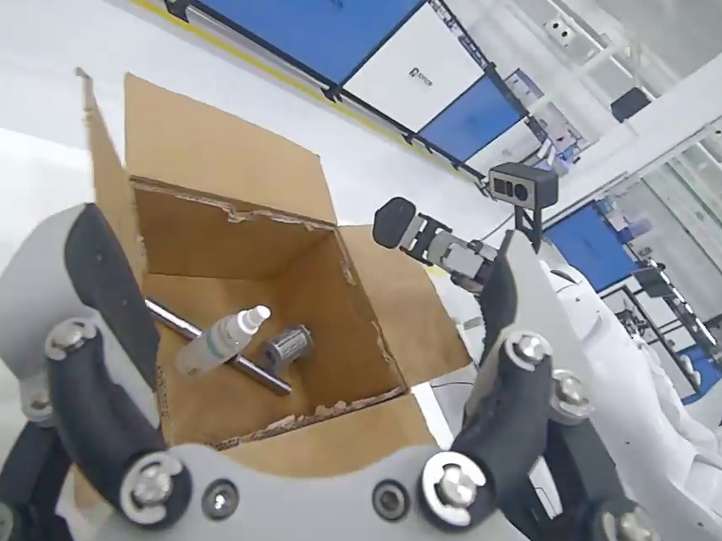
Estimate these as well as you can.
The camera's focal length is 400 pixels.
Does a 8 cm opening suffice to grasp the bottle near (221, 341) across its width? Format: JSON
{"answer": true}

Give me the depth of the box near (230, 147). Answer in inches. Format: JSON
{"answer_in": 18.8}

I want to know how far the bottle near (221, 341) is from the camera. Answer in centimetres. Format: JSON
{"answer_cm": 41.1}

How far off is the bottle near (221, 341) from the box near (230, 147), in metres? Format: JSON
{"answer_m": 0.220}

